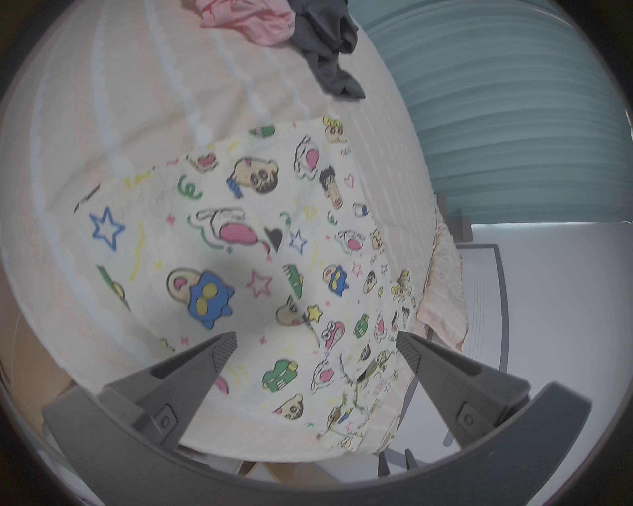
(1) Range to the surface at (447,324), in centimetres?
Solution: Its depth is about 61.9 centimetres.
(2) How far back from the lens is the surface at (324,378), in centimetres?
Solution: 21.2 centimetres, roughly.
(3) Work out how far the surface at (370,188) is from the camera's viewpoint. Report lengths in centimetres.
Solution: It's 32.2 centimetres away.
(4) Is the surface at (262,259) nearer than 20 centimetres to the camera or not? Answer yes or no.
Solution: yes
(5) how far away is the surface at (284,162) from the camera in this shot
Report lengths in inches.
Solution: The depth is 6.9 inches.
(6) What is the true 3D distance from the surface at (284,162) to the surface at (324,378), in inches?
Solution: Best guess: 11.3 inches.
